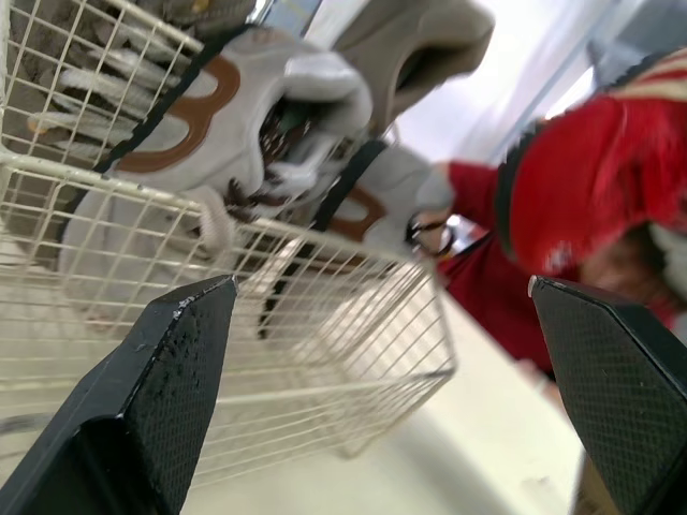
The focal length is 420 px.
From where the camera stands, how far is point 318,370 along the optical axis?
32.8 cm

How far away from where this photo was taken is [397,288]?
30.4 centimetres

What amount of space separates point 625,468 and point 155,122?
0.19 metres

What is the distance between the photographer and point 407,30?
0.757ft

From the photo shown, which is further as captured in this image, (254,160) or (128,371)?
(254,160)

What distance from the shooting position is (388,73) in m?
0.23

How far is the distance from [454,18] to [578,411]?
0.723 feet

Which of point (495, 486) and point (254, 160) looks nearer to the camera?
point (254, 160)

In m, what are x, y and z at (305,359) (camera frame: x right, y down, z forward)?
(-0.032, 0.080, 0.328)

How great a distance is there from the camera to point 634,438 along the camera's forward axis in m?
0.07

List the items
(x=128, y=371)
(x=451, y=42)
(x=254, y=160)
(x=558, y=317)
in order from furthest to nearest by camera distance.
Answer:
(x=451, y=42), (x=254, y=160), (x=558, y=317), (x=128, y=371)

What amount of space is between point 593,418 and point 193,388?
0.07 m

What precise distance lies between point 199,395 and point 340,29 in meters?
0.25

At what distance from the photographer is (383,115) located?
241mm

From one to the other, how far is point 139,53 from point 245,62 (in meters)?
0.05

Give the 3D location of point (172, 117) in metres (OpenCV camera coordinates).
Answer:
(-0.073, -0.058, 0.176)

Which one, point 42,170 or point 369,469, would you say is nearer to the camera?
point 42,170

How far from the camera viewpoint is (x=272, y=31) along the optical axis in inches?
7.18

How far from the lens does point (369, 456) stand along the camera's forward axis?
0.971ft

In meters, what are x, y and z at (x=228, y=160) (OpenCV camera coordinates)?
(-0.044, -0.036, 0.158)

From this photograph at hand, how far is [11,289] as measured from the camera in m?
0.21

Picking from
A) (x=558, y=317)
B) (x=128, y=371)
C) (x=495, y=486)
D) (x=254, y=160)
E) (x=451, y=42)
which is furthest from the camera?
(x=495, y=486)

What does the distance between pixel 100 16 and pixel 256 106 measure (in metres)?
0.08
